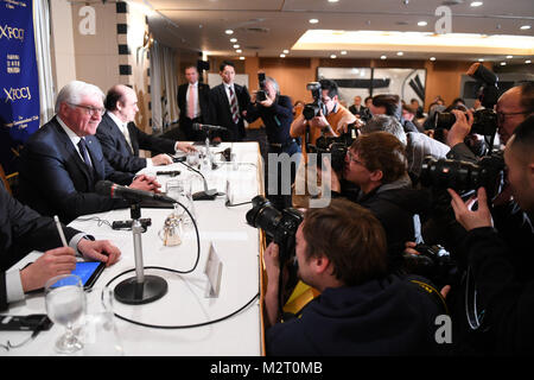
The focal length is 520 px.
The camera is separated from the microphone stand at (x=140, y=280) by 1.37 m.
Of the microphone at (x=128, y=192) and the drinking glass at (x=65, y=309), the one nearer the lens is the drinking glass.
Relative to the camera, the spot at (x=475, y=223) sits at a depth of 1.29 m.
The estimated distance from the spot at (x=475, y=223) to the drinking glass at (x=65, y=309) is 0.98 m.
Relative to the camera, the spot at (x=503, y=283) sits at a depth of 1.16 m.
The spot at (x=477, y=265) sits 1.23 m from the camera.
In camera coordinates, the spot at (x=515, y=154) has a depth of 1.20 m.
